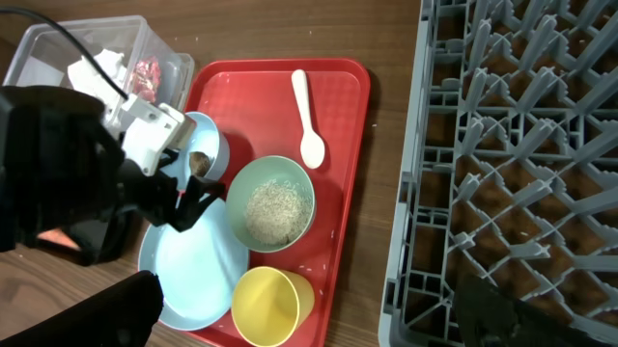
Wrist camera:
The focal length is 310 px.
forward gap from fingertips along the gripper's axis to the spoon at (312, 144): 32.9 cm
the spoon at (312, 144) offset from gripper (L/R): right by 0.7 cm
